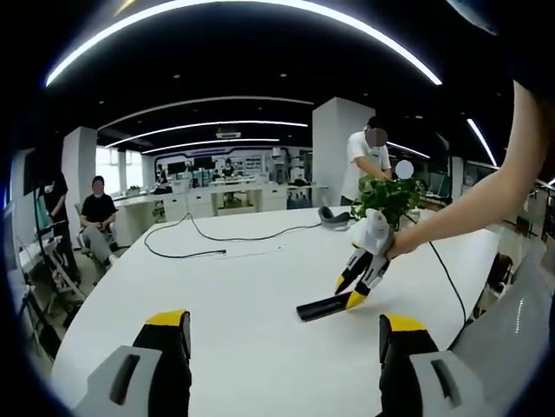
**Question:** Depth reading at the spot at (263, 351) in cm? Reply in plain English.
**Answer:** Somewhere near 25.8 centimetres.

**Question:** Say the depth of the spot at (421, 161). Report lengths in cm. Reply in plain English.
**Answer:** 422.8 centimetres, roughly.

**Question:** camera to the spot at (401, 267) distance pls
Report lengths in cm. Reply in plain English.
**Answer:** Roughly 50.2 centimetres.

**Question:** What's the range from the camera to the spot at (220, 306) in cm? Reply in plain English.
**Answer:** Approximately 36.7 centimetres.

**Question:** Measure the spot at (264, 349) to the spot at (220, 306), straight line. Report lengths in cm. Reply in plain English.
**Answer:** Just about 15.5 centimetres.

